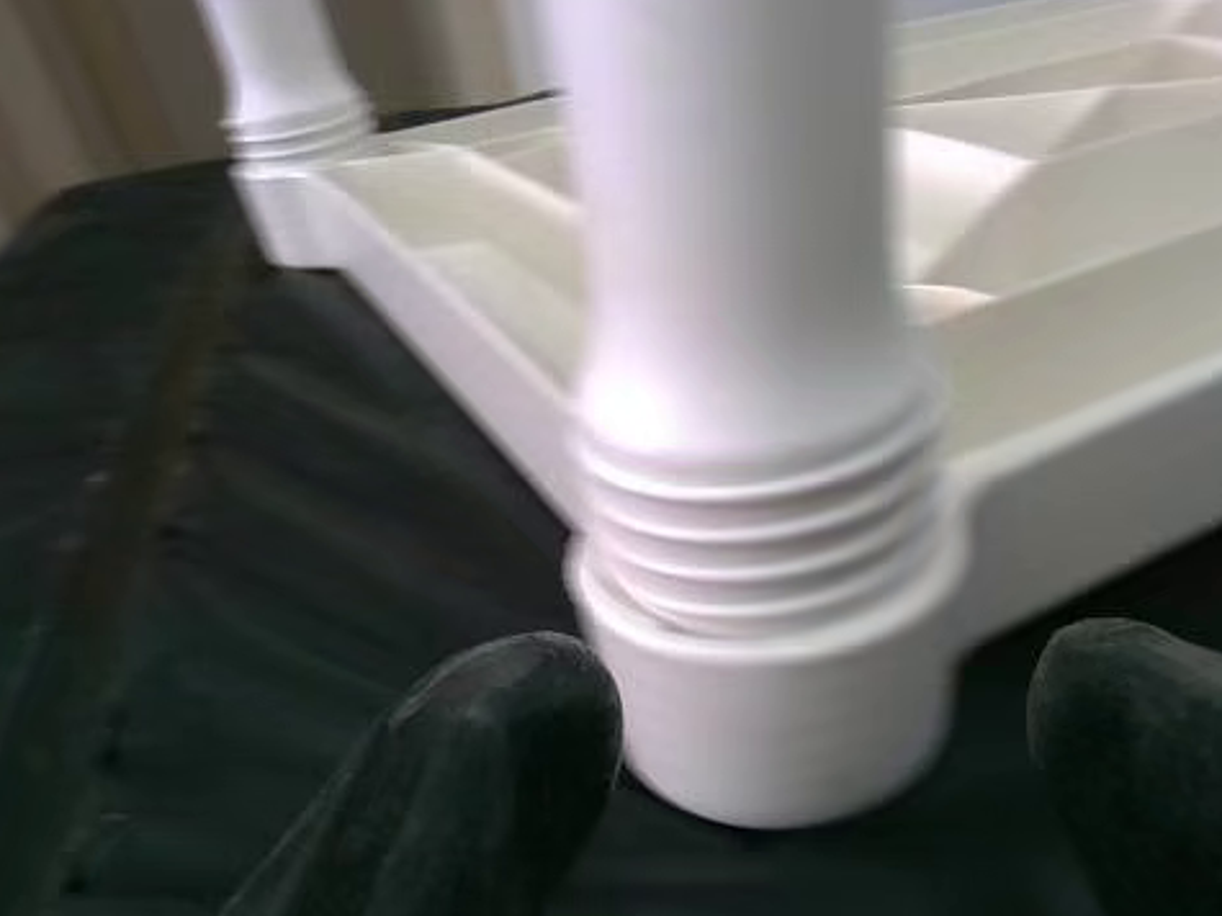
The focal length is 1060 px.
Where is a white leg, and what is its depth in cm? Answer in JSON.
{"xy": [765, 567], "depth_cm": 11.7}
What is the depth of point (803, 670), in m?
0.121
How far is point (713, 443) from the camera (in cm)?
11.3
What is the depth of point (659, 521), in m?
0.118
